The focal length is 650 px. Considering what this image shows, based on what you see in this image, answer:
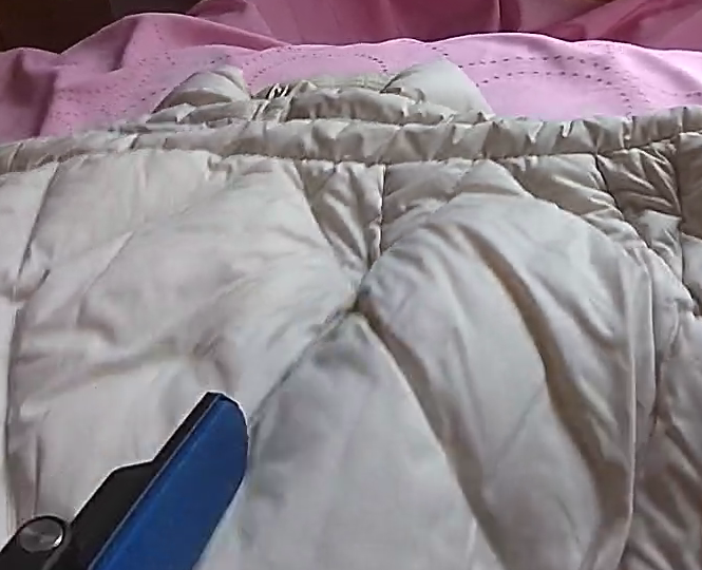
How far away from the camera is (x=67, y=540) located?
0.076 m

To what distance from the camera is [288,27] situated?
0.813m

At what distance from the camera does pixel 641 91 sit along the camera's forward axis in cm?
34.6

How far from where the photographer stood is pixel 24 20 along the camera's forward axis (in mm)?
1287

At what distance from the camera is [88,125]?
1.474 ft

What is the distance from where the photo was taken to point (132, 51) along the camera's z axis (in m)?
0.548

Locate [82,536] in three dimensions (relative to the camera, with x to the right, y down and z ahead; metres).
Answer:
(-0.038, 0.034, 0.079)

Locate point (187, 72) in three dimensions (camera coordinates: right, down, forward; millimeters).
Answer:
(-134, -161, 486)

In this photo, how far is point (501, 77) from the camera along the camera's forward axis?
39.3 cm

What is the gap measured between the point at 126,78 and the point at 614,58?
37.2 centimetres

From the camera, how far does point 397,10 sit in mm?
927
